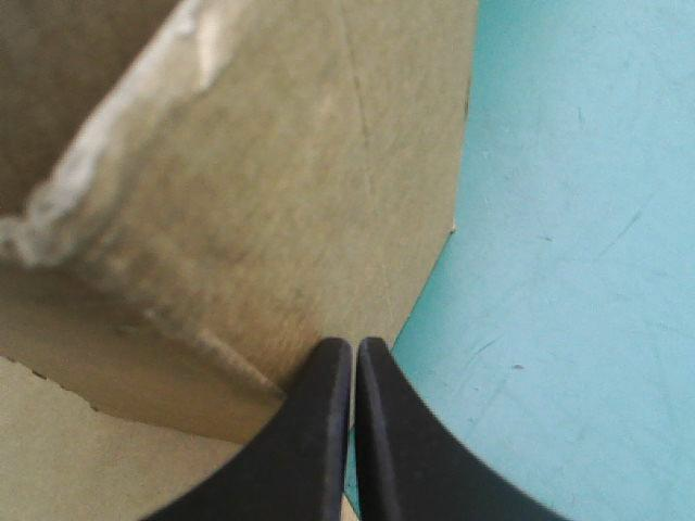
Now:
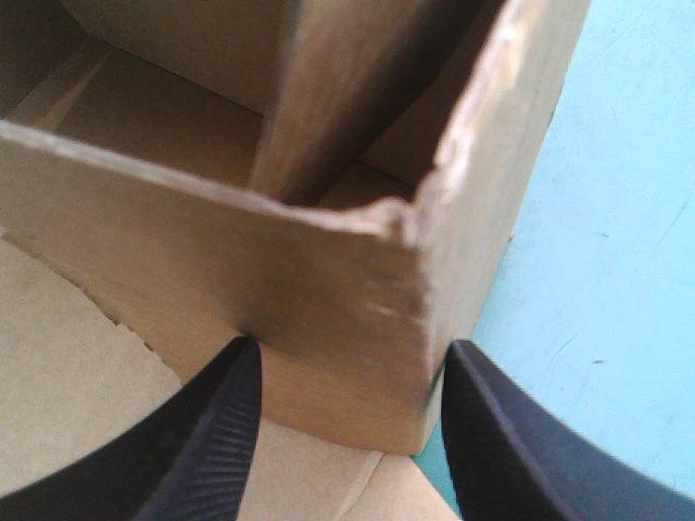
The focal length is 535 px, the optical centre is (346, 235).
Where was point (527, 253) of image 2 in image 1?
[465, 249]
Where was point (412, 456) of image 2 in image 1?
hidden
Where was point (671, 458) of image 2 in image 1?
[577, 474]
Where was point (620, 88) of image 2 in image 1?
[591, 88]
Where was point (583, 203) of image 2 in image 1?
[532, 204]
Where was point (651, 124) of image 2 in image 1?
[616, 128]
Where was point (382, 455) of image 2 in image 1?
hidden
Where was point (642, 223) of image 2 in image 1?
[588, 229]
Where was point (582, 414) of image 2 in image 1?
[492, 418]
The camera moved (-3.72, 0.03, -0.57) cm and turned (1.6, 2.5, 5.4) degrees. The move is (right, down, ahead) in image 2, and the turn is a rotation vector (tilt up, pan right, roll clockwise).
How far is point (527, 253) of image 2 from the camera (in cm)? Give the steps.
In image 1: (465, 249)
Lens distortion: small
With the camera's turn undone = (465, 249) rotated by (-1.6, -2.5, -5.4) degrees = (442, 254)
Disparity in x = 442 - 527 = -85 px
Pixels from centre = 442 - 346 = 96 px
Depth = (focal length × move right - pixels from centre × move ahead) / disparity = (535 × (-3.72) - 96 × (-0.57)) / (-85) = (-1990.2 - (-54.72)) / (-85) = -1935.48 / (-85) = 22.8 cm
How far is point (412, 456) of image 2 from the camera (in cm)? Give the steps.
In image 1: hidden, so can't triangulate
Depth by eye ≈ 20.2 cm
